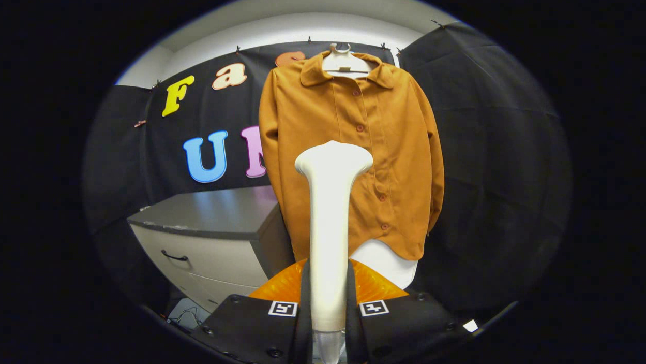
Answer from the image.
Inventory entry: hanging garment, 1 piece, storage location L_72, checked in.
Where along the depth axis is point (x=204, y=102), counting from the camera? Point (x=204, y=102) appears at a camera distance of 74.9 centimetres.
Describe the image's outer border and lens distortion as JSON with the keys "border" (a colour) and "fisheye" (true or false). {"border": "black", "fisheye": true}
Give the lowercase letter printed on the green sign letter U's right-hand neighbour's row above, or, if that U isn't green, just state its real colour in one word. Blue
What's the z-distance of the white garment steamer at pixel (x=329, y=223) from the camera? The estimated depth of the white garment steamer at pixel (x=329, y=223) from the camera is 12.7 centimetres.
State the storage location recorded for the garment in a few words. L_72
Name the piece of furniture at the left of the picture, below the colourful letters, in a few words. drawer cabinet
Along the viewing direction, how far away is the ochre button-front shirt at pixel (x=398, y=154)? The ochre button-front shirt at pixel (x=398, y=154) has a depth from the camera of 37.0 centimetres.
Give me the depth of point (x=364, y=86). The range from the camera to point (x=364, y=86) is 34.7 centimetres.
